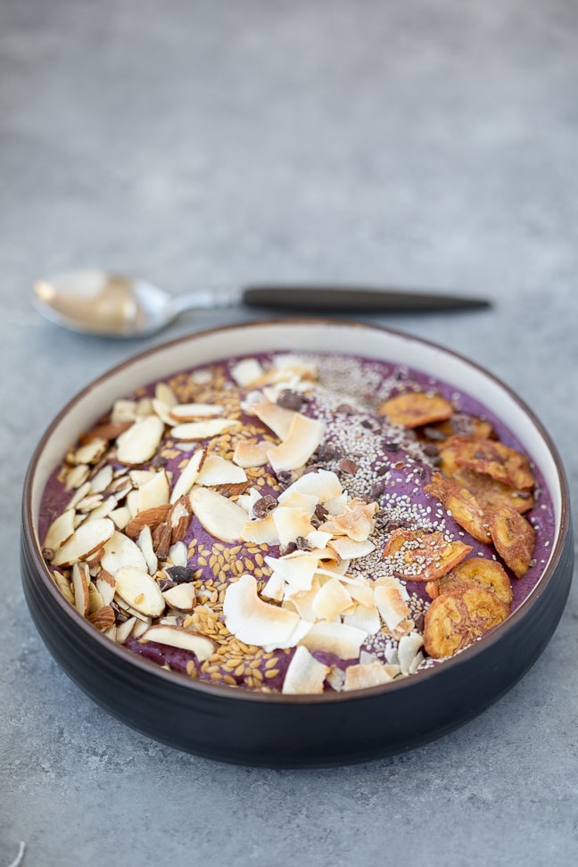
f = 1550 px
The estimated depth of the golden brown chip at (493,461) from the camera is 52.2 cm.
Relative to the camera, the banana chip at (460,619) sits at a depth of 46.4 cm.
In this image, the depth of the spot at (418,547) is roughly 47.9 cm.
Measured from the camera, the farther of the spot at (259,693) and the spot at (104,469) is the spot at (104,469).
The bowl rim at (329,696) sits 43.6 cm from the camera.
